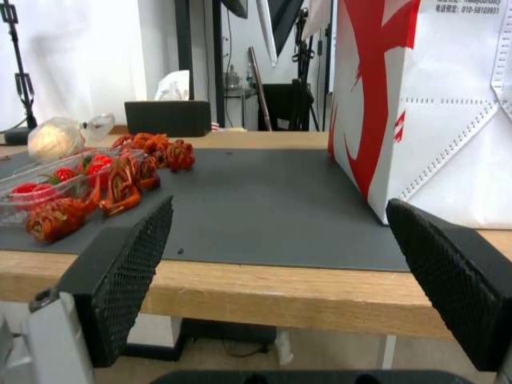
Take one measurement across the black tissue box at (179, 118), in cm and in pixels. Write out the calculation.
Actual span ≈ 24.1 cm
Edges: (126, 118), (210, 118)
Span in the image = 210 − 126 = 84 px
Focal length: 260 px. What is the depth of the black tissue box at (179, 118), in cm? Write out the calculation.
Depth = focal length × actual span / span in the image = 260 × 24.1 / 84 = 74.6 cm
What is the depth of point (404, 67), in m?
0.233
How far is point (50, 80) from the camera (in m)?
0.872
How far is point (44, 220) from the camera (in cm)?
24.4
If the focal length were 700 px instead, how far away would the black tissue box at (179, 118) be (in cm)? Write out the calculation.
Depth = focal length × actual span / span in the image = 700 × 24.1 / 84 = 200.8 cm
